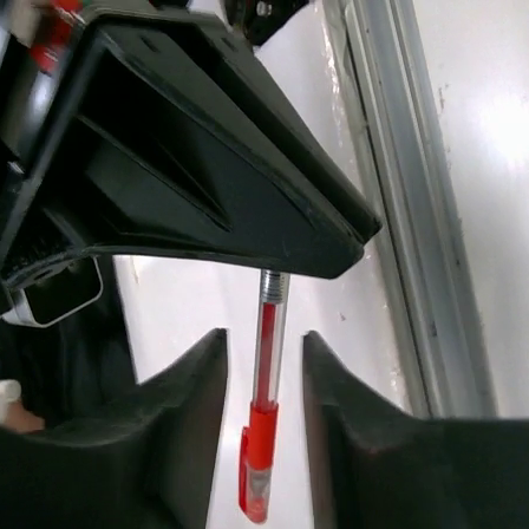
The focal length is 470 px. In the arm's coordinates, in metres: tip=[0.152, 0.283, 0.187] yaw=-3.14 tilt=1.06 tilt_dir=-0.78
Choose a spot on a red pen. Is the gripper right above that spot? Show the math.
Red pen: pixel (256, 443)
Going straight down, the gripper lands at: (268, 338)
Gap right in the image: about -0.014 m
Gap up in the image: about -0.046 m
Image right, in the arm's axes = (cos(yaw), sin(yaw)) = (cos(-3.14), sin(-3.14)) = (-1.000, -0.002)
Image up, in the arm's axes = (-sin(yaw), cos(yaw)) = (0.002, -1.000)
Move = gap right * image right + gap up * image up = -0.014 * (-1.000, -0.002) + (-0.046) * (0.002, -1.000) = (0.014, 0.046) m
Goal = tip + move = (0.152, 0.283) + (0.014, 0.046) = (0.166, 0.329) m
Distance to move = sqrt(0.014^2 + 0.046^2) = 0.048 m
Lined up (within 0.02 m)? 0.048 >= 0.02, so no
